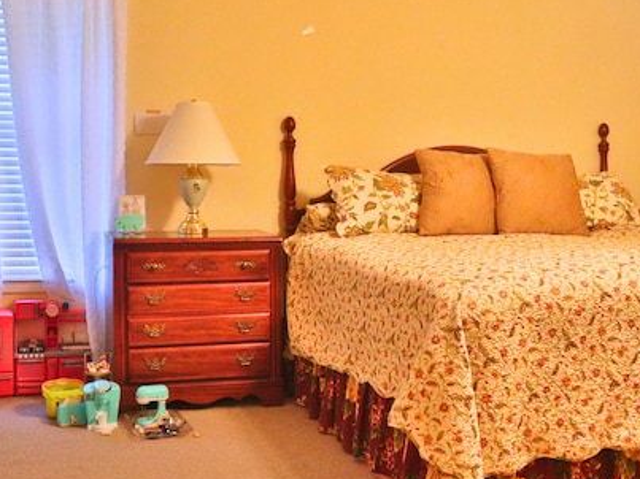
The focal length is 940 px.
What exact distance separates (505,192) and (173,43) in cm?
166

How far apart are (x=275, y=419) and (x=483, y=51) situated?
7.20ft

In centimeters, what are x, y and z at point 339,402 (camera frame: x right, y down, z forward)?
(7, 61, 352)

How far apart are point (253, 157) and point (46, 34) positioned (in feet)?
3.49

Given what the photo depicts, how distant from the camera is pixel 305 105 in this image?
14.8 feet

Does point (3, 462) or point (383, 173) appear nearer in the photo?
point (3, 462)

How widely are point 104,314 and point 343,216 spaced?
118 centimetres

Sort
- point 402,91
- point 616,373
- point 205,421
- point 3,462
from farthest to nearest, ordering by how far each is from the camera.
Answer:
point 402,91 > point 205,421 > point 3,462 > point 616,373

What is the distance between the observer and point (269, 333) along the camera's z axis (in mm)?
4030

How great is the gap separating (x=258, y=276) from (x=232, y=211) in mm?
548

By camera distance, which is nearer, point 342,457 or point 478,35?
point 342,457

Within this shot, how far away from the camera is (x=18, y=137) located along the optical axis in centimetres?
411

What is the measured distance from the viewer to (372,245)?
3644 mm

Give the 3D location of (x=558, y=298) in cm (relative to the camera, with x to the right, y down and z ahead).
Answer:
(67, 17, 262)

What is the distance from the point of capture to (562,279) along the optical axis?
268 cm

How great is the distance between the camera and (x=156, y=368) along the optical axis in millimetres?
3894

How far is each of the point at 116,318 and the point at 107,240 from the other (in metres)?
0.39

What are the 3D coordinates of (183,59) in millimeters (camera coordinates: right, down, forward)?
(-630, -832, 4353)

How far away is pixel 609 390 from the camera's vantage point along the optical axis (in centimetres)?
267

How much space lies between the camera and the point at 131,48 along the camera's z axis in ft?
14.0

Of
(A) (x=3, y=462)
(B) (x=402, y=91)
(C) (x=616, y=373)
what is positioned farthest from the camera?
(B) (x=402, y=91)

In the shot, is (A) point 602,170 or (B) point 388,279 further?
(A) point 602,170

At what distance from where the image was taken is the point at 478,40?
4772 mm
